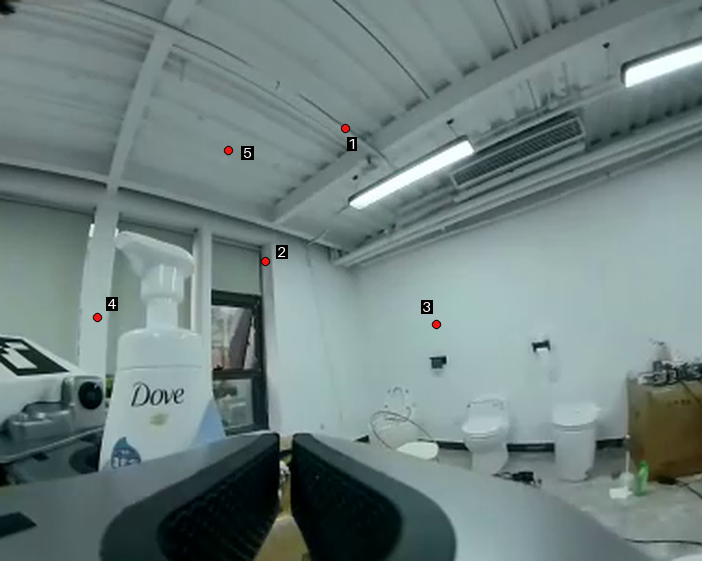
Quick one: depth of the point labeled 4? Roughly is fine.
1.6 m
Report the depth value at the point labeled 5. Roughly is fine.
2.1 m
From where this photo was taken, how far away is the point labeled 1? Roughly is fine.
1.8 m
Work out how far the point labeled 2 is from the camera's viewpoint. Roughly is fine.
3.2 m
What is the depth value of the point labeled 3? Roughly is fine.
3.4 m
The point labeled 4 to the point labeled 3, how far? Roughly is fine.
3.5 m
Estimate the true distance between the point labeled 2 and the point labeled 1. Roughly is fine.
1.9 m
